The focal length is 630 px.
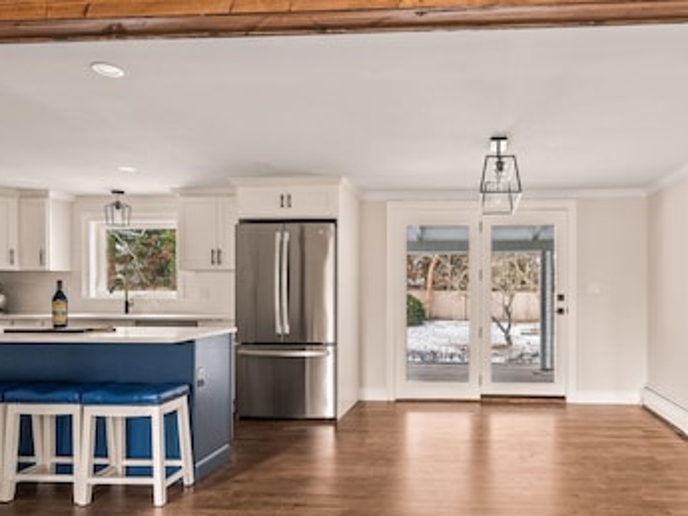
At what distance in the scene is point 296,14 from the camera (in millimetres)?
2217

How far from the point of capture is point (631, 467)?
3.82 m

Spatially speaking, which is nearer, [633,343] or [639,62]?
[639,62]

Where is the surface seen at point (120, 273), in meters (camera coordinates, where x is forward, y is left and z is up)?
(7.33, 2.40, -0.20)

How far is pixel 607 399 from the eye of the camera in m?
5.99

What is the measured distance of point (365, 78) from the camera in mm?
3140

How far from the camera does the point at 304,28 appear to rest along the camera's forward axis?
228 centimetres

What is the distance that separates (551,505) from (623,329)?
11.1 feet

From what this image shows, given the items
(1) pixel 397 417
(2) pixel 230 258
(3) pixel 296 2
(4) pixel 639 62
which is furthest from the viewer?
(2) pixel 230 258

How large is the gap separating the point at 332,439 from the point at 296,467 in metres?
0.78

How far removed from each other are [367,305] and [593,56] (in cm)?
422

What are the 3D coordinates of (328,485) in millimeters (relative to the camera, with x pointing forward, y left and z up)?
(3736, 84, -1371)

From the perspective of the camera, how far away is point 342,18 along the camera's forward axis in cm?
220

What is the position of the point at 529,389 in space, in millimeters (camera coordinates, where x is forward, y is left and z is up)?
(6257, -1943, -1377)

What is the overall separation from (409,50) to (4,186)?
5490 millimetres

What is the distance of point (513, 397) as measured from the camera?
247 inches

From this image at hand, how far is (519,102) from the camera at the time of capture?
11.0 feet

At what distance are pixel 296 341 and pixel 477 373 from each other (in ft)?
6.40

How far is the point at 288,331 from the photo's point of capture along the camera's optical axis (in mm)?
5734

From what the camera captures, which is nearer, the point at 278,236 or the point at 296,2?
the point at 296,2

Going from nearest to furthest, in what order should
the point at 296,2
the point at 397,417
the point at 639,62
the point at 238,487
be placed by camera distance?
the point at 296,2 → the point at 639,62 → the point at 238,487 → the point at 397,417

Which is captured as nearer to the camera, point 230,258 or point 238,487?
point 238,487

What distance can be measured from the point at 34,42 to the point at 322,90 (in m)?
1.27
